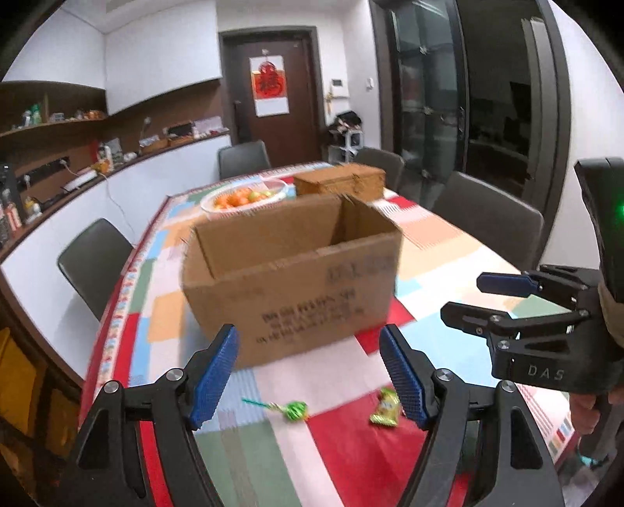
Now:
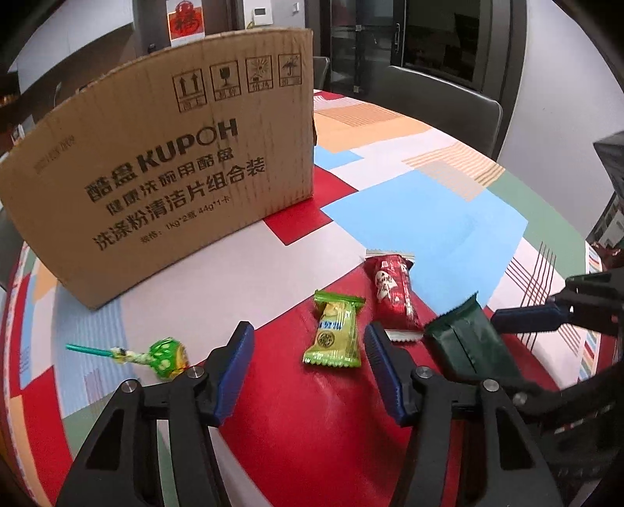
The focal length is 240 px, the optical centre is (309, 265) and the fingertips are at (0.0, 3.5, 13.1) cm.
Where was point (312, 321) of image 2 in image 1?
[377, 401]
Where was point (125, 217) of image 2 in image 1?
[280, 330]
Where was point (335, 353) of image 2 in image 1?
[386, 419]
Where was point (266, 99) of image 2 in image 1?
[373, 278]
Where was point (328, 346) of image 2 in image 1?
[383, 415]
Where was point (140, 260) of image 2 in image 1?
[277, 351]
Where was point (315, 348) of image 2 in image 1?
[376, 414]
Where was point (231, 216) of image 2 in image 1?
[337, 332]
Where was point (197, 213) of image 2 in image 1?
[320, 331]
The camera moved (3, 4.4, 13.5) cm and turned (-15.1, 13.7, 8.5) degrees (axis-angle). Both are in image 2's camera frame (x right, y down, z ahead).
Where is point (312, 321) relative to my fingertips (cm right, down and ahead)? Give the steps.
Same point in image 1: (377, 401)
Lens distortion: too large to triangulate
Depth ≈ 14.4 cm
Right of the camera = (x − centre x) × depth ÷ focal length = (312 − 309) × 14.4 ÷ 240 = 0.2 cm
Down from the camera = (y − centre y) × depth ÷ focal length = (321 − 265) × 14.4 ÷ 240 = 3.4 cm
From the fingertips = (right, down, depth) − fingertips = (0.2, 3.4, 14.4) − (0.0, 3.5, 13.1) = (0.2, -0.1, 1.3) cm
Between the fingers? maybe
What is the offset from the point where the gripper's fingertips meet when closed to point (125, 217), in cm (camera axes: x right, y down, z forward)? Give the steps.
Same point in image 1: (280, 330)
Lens distortion: too large to triangulate
Depth ≈ 11.9 cm
Right of the camera ≈ -11.8 cm
Down from the camera ≈ -3.1 cm
From the fingertips = (right, down, depth) − fingertips = (-11.8, -3.1, 11.9) − (0.0, 3.5, 13.1) = (-11.8, -6.6, -1.2) cm
Between the fingers? no
